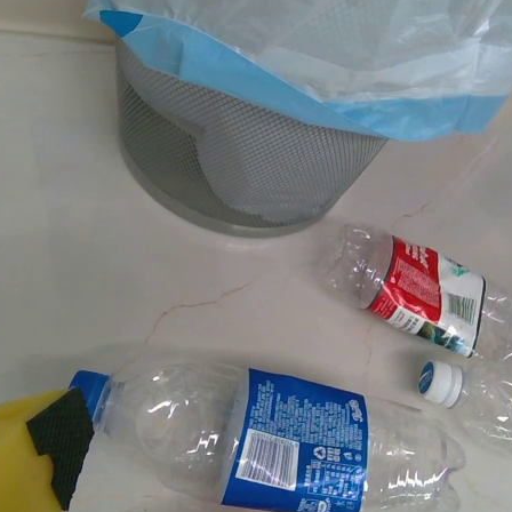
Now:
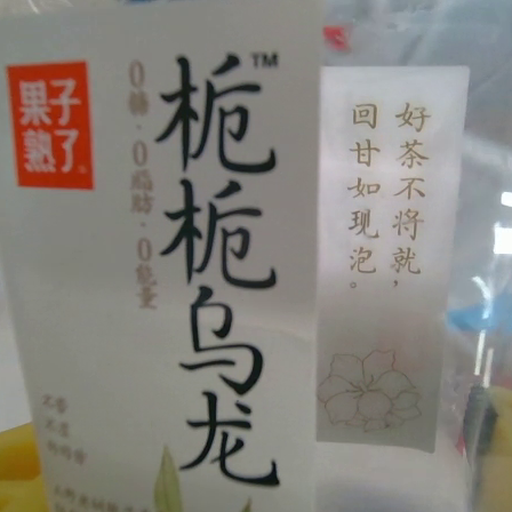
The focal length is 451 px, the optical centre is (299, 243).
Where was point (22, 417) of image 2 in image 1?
out of view
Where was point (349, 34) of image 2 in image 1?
out of view
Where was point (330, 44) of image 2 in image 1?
out of view
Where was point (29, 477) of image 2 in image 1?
on the gripper
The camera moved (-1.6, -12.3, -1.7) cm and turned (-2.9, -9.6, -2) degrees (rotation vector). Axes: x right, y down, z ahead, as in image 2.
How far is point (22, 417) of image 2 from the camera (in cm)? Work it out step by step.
Same point in image 1: out of view, so can't triangulate
Depth by eye ≈ 31.6 cm
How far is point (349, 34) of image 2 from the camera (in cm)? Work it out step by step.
Same point in image 1: out of view, so can't triangulate
Depth by eye ≈ 34.2 cm
